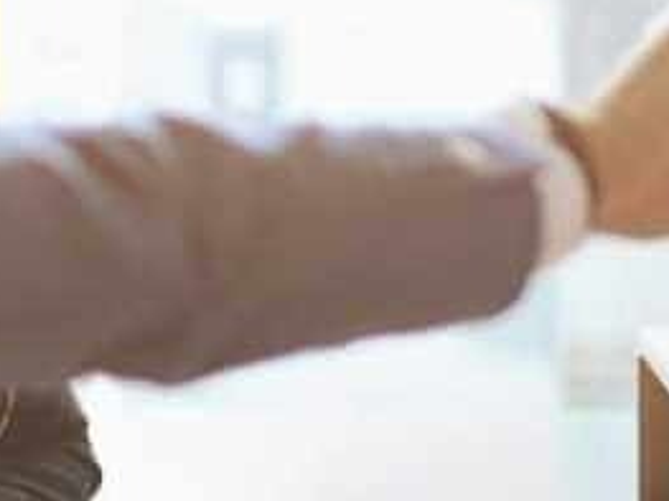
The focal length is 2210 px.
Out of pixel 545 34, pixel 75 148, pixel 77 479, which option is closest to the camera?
pixel 75 148

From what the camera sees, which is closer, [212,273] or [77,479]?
[212,273]

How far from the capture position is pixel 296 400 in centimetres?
330

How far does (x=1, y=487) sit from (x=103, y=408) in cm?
92

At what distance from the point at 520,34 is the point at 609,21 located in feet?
0.41

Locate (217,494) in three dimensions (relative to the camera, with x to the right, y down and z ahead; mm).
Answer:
(-100, 208, 1876)

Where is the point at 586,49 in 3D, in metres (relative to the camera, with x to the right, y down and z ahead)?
(0.35, -0.28, 3.10)

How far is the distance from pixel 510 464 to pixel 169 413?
0.54 metres

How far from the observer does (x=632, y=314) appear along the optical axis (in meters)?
3.03

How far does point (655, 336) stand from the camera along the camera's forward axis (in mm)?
1989

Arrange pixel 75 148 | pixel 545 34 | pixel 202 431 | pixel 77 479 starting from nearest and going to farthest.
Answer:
pixel 75 148
pixel 77 479
pixel 202 431
pixel 545 34

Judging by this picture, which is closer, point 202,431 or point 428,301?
point 428,301

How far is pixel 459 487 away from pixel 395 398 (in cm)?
124

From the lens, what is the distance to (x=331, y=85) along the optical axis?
3.18 meters

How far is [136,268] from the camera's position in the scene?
68 cm

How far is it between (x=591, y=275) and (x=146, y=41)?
716mm

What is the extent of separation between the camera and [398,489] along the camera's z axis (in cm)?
191

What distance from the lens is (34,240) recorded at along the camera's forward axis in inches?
26.4

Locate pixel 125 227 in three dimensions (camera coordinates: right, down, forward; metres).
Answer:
(-0.06, -0.01, 0.68)

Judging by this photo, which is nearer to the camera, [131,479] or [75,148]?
[75,148]

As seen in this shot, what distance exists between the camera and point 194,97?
3.25 m

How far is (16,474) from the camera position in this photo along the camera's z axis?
169 centimetres

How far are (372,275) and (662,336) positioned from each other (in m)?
1.30
